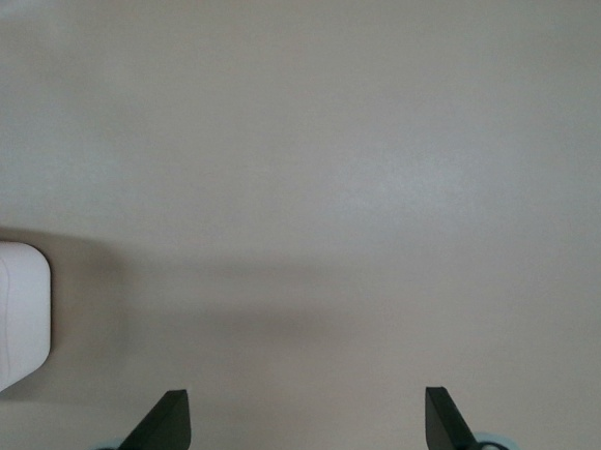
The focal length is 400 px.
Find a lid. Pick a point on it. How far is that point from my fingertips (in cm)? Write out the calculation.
Where the fingertips would meet: at (307, 395), depth ≈ 16.4 cm
Lid: at (21, 310), depth ≈ 51.3 cm
Ahead = object depth − fingertip depth = 51.3 − 16.4 = 34.9 cm
Right of the fingertips ≈ -39.4 cm
Down from the fingertips ≈ 1.9 cm
Distance = √(ahead² + right² + down²) = √(34.9² + (-39.4)² + 1.9²) = 52.7 cm
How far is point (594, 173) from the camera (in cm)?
56.1
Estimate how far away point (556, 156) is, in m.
0.56
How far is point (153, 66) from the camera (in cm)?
56.4
